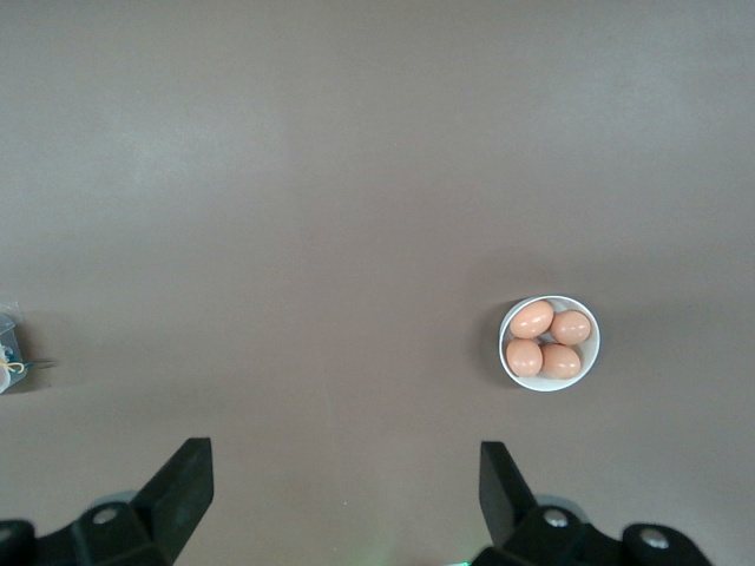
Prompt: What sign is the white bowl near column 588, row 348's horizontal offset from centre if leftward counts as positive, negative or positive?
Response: negative

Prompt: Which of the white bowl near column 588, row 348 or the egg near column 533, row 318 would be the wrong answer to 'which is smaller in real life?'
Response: the white bowl

